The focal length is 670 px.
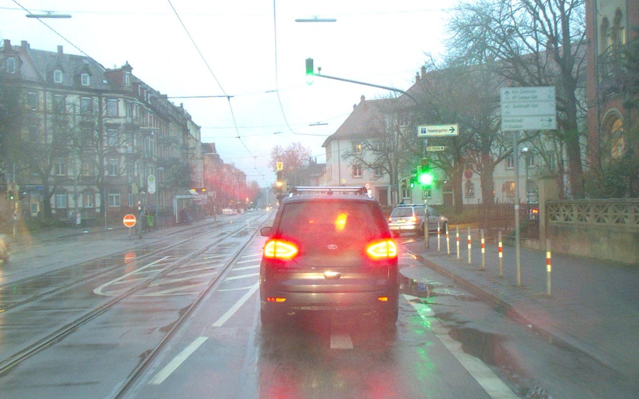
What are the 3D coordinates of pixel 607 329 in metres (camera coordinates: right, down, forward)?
(3.58, 1.54, 8.20)

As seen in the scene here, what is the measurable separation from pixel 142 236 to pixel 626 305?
29597 mm

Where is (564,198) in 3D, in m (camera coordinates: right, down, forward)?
(7.33, -0.03, 19.84)

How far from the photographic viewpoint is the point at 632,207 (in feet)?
46.9

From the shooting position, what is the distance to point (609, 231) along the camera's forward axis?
15326 millimetres

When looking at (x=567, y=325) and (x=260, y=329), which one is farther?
(x=567, y=325)

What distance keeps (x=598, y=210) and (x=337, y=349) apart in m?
10.5

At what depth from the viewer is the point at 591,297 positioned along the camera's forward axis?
10319 millimetres

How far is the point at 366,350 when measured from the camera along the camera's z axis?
7.83m

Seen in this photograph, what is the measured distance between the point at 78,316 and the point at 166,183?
769cm

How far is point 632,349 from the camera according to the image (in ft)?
22.6

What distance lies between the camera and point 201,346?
24.4 feet

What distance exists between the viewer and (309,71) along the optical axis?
23.9 metres

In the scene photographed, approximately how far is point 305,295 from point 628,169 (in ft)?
51.8

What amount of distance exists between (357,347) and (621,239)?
946cm

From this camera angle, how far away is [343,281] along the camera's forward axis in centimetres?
797

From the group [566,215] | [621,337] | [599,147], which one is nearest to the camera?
[621,337]

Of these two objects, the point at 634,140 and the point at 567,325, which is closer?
the point at 567,325

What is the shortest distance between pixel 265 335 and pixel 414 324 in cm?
178

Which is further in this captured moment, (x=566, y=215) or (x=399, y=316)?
(x=566, y=215)

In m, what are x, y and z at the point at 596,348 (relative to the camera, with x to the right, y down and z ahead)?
(3.07, 1.57, 7.31)

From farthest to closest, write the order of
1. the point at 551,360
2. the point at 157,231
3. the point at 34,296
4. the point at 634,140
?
the point at 157,231 > the point at 634,140 > the point at 34,296 > the point at 551,360

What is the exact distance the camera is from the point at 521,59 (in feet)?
115
